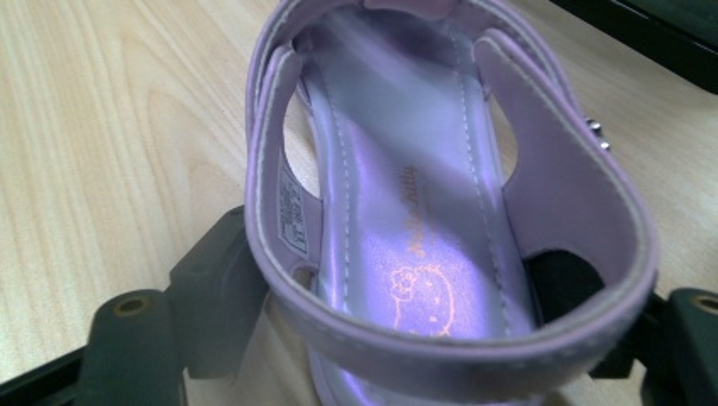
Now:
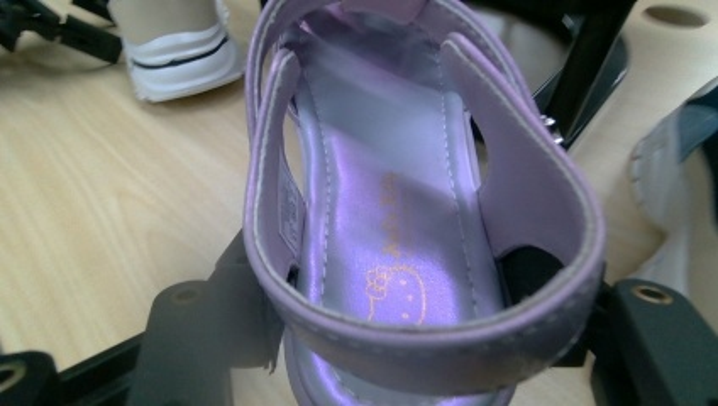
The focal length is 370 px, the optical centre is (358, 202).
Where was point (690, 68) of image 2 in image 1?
out of view
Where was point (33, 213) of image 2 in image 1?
[19, 45]
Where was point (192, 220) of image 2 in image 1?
[207, 85]
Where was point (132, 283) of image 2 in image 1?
[120, 149]
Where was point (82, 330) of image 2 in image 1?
[48, 196]
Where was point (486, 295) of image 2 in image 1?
moved
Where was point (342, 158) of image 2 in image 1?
moved
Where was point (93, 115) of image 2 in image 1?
out of view
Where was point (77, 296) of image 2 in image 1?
[51, 153]
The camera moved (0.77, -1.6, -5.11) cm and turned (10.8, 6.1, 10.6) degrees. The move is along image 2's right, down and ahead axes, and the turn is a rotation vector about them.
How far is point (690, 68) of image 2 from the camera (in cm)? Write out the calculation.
In image 1: out of view, so can't triangulate
Estimated depth ~ 26.7 cm
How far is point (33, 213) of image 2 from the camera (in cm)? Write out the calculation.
In image 1: (19, 45)
Lens distortion: small
Corrected for the turn = (19, 45) rotated by (-10.8, -6.1, -10.6) degrees = (-61, 180)
Disparity in x = -61 - 33 = -94 px
Pixels from centre = -61 - 358 = -419 px
Depth = (focal length * move right - pixels from centre * move ahead) / disparity = (370 * 0.77 - (-419) * (-5.11)) / (-94) = (284.9 - 2141.09) / (-94) = -1856.19 / (-94) = 19.7 cm
